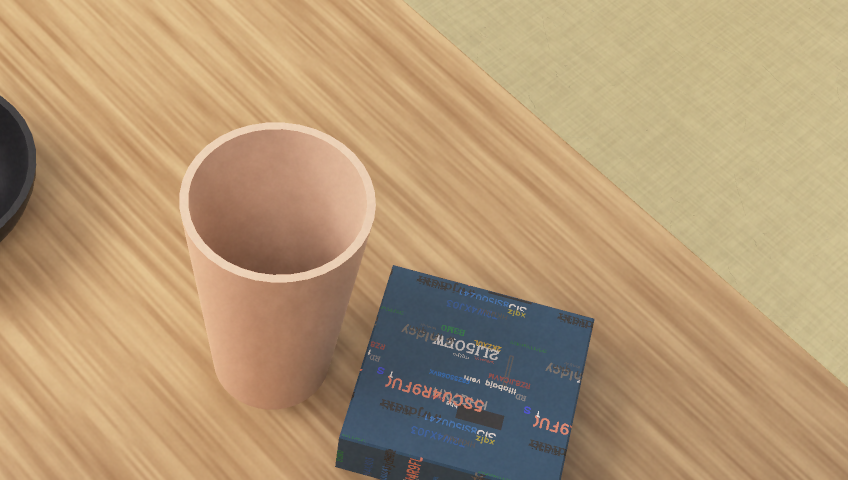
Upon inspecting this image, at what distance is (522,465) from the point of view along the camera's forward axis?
0.546m

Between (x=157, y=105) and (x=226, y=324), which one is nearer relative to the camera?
(x=226, y=324)

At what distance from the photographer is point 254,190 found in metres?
0.539

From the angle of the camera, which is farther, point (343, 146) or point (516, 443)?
point (516, 443)

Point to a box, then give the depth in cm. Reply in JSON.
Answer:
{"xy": [464, 385], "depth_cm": 56.2}

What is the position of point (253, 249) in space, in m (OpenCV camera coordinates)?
(-0.066, 0.004, 0.565)

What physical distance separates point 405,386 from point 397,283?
0.046 meters

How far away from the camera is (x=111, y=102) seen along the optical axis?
653 mm

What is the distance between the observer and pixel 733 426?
0.595 metres

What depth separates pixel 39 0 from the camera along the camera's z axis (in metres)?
0.681

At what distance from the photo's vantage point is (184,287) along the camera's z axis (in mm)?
604

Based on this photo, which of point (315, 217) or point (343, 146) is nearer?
point (343, 146)

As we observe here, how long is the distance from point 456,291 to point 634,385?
8.4 centimetres

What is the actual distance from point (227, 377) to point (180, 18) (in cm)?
20.0

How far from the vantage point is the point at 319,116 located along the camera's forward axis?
661 millimetres

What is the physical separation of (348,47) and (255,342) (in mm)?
207

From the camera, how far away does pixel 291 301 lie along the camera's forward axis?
0.494m

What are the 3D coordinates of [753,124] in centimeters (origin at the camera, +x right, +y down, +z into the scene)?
(39.5, -13.8, 176.0)
